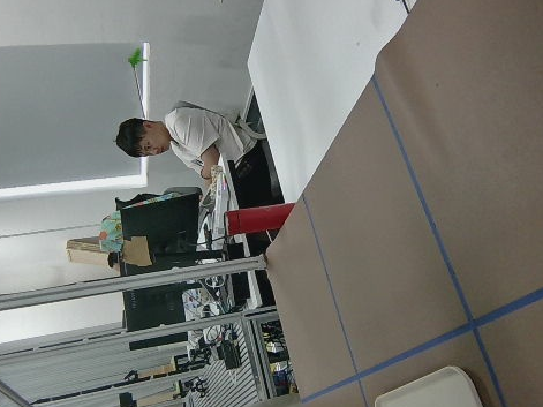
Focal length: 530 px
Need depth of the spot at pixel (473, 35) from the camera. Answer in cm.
60.2 cm.

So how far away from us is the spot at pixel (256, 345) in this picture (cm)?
198.2 cm.

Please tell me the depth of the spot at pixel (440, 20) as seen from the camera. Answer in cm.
65.1 cm.

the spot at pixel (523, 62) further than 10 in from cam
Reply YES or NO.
YES.

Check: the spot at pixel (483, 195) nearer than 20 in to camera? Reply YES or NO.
NO.

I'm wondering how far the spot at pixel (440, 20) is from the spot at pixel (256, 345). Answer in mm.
1551 mm.

